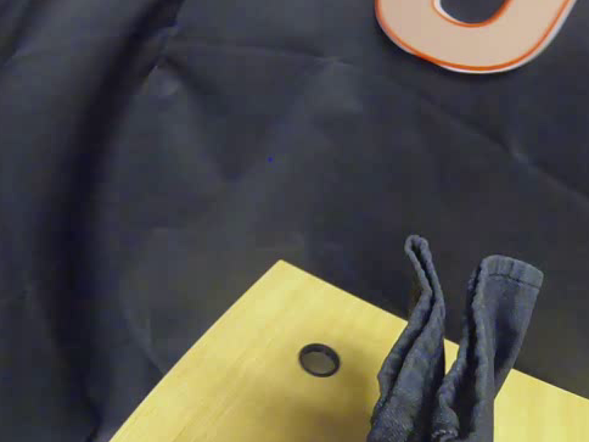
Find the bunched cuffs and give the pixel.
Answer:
(446,379)

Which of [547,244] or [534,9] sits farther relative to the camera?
[547,244]

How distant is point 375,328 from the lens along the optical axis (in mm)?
550

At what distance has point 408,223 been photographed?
48.0cm

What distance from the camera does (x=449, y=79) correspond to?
367 millimetres

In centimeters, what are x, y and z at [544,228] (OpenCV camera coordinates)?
(29.1, 0.1, 39.0)

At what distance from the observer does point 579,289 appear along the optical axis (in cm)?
39.2

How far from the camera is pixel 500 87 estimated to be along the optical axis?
341 mm

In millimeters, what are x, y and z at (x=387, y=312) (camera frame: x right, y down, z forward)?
(144, 163, 583)

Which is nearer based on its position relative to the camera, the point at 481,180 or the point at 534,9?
the point at 534,9

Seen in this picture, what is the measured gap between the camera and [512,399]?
44.5cm

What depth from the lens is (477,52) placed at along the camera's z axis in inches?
13.27

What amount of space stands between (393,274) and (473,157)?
0.226 m

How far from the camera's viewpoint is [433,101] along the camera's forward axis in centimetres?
38.5

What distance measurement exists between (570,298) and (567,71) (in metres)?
0.336

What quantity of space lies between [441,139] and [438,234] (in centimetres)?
14.3

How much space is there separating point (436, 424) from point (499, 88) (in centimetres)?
37.1
